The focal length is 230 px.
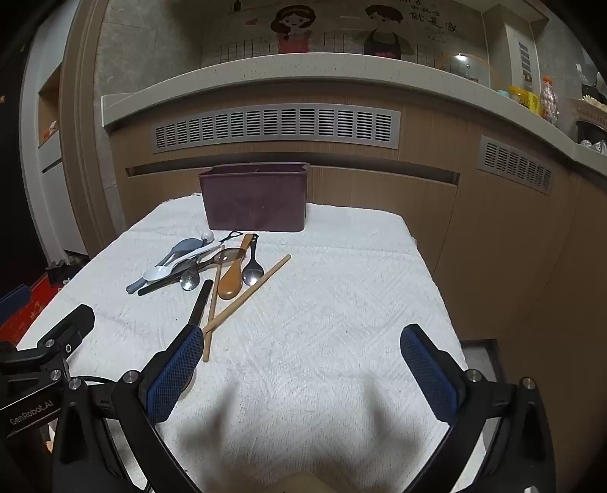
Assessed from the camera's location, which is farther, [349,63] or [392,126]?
[392,126]

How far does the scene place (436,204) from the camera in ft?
1.456

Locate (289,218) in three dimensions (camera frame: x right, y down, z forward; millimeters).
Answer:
(-21, -65, 386)

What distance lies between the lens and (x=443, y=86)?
0.291m

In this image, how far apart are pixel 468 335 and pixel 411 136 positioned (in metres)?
0.687

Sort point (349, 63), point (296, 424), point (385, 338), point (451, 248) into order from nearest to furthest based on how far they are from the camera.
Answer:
point (296, 424)
point (385, 338)
point (349, 63)
point (451, 248)

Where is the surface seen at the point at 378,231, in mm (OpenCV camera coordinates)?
(136, -46, 401)

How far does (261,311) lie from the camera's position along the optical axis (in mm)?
244

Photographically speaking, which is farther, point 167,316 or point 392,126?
point 392,126

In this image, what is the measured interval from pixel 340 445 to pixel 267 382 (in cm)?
7.9

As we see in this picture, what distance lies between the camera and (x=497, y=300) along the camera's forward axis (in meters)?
0.540

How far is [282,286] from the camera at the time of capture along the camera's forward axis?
11.03 inches

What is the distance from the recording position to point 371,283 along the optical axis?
28.4 centimetres

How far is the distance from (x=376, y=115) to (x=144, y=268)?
49.1cm

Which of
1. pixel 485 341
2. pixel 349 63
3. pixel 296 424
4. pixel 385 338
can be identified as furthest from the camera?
pixel 485 341

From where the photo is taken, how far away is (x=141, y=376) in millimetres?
63

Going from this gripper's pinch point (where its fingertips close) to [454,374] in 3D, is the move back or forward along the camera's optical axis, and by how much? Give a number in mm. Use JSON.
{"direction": "back", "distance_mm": 66}

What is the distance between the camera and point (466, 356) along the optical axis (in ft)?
2.239

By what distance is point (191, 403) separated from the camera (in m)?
0.147

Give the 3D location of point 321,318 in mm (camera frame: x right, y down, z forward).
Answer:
(20, 64, 236)

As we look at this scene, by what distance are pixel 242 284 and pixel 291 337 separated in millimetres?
101

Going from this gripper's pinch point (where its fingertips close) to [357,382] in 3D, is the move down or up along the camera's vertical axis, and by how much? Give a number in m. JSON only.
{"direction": "down", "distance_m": 0.068}

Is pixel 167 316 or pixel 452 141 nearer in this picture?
pixel 167 316

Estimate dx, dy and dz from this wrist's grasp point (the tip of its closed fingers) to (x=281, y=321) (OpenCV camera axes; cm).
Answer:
(-2.2, 2.9, 10.3)

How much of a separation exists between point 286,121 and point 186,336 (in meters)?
0.445

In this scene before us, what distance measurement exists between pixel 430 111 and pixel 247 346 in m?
0.504

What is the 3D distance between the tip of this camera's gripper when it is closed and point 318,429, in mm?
92
